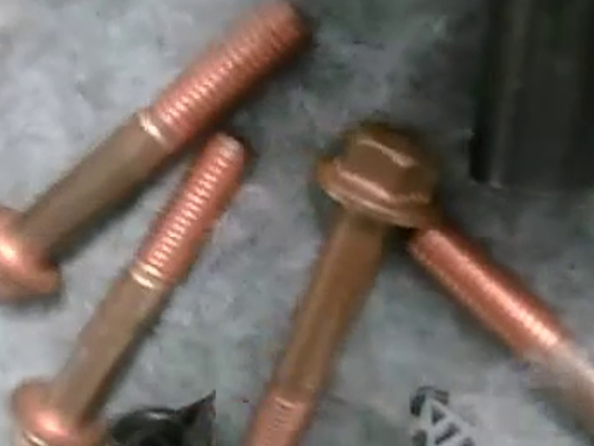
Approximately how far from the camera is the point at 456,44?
0.120 meters

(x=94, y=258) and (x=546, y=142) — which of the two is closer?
(x=546, y=142)

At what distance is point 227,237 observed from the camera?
13.6 centimetres

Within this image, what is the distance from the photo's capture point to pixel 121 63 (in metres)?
0.133

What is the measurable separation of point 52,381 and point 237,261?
1.72 inches

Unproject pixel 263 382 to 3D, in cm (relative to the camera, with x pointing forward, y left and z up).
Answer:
(14.2, 0.6, -2.9)

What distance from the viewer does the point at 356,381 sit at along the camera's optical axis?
137mm

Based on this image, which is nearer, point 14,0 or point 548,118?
point 548,118

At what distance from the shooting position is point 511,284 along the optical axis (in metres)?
0.121

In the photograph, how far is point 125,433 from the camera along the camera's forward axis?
145 mm

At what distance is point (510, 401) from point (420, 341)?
0.058ft

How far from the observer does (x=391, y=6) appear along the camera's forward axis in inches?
4.75

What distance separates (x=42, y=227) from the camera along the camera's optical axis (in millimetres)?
135

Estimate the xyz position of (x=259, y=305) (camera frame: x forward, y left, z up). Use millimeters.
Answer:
(138, 7, -15)

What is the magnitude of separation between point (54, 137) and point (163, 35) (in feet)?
0.092

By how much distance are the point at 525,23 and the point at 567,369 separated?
0.180ft

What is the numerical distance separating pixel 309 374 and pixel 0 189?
0.222 feet

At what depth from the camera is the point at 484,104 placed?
11.2 cm

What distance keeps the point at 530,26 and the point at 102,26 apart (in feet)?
0.223

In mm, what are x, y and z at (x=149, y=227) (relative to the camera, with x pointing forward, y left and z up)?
(140, 27, -1)

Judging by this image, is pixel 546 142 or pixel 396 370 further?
pixel 396 370
